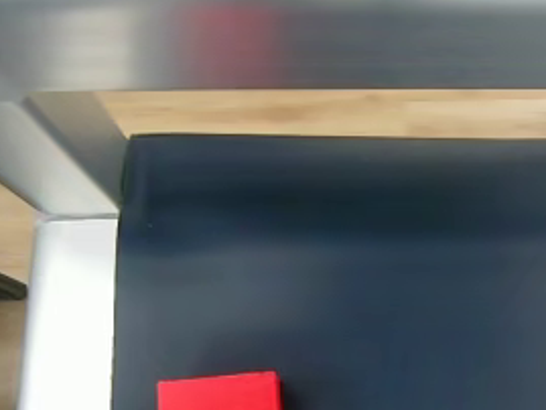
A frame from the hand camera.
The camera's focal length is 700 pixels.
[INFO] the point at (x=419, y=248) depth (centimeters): 22
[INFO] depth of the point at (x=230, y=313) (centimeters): 22
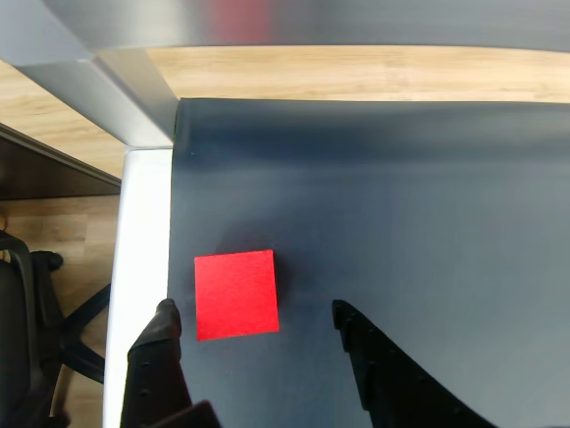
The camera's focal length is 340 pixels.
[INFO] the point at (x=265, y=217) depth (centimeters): 19
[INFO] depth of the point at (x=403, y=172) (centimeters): 19
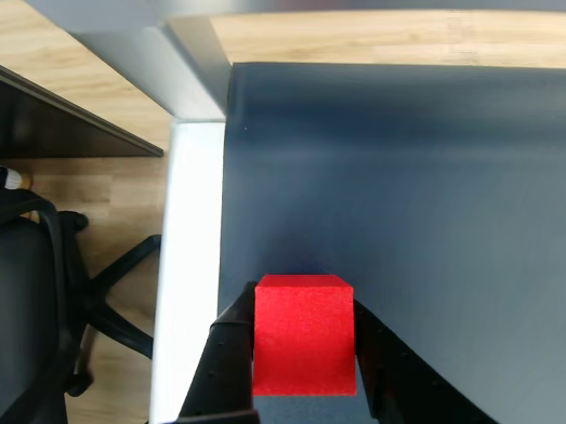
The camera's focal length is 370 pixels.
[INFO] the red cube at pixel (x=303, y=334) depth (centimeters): 12
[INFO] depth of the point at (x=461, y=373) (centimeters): 18
